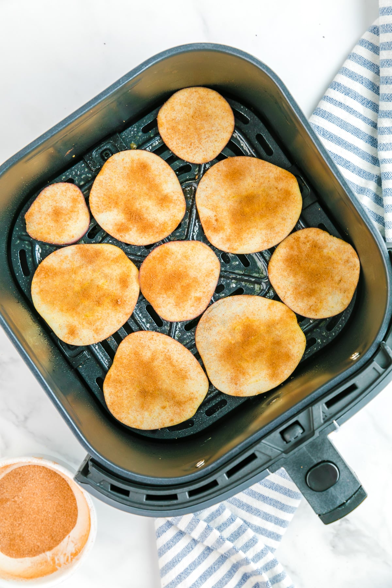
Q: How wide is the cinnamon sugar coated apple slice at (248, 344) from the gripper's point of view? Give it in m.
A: 0.072 m or so.
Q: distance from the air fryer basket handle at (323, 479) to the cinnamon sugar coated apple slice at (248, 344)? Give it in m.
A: 0.110 m
